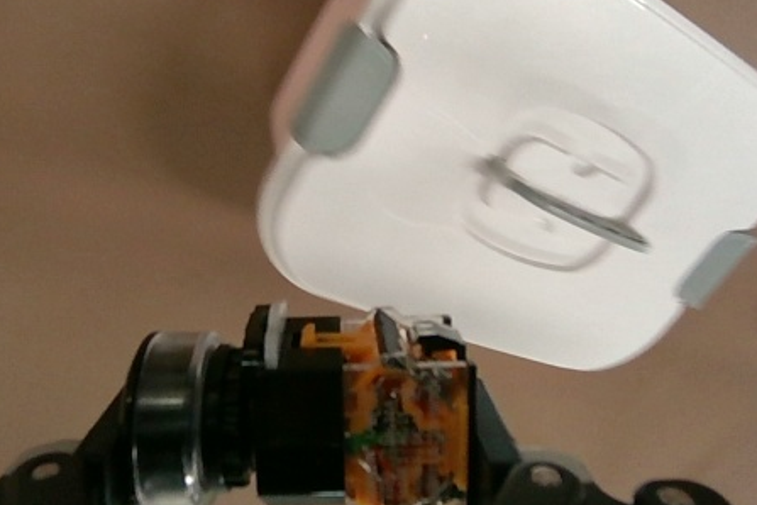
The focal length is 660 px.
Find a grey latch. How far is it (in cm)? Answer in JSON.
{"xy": [356, 75], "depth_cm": 31.7}
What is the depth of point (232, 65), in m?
0.463
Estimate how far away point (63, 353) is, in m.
0.545
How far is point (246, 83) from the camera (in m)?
0.472
